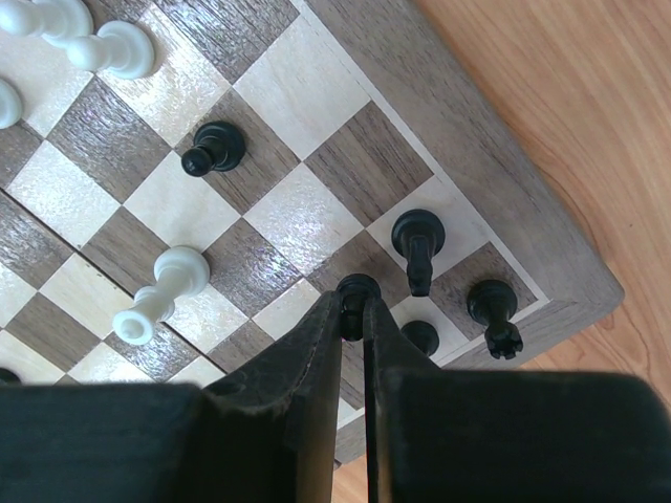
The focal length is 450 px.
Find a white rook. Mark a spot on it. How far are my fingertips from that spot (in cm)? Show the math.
Where the fingertips would meet: pixel (352, 303), depth ≈ 14.9 cm
White rook: pixel (181, 266), depth ≈ 15.7 cm
Ahead = object depth - fingertip depth = 15.7 - 14.9 = 0.8 cm
Right of the fingertips ≈ -6.0 cm
Down from the fingertips ≈ -1.2 cm
Distance = √(ahead² + right² + down²) = √(0.8² + (-6.0)² + (-1.2)²) = 6.2 cm
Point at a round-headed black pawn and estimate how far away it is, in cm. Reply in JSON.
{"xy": [216, 152], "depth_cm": 13.3}
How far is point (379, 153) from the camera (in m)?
0.143
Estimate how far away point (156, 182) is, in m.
0.151
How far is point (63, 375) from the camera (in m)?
0.196
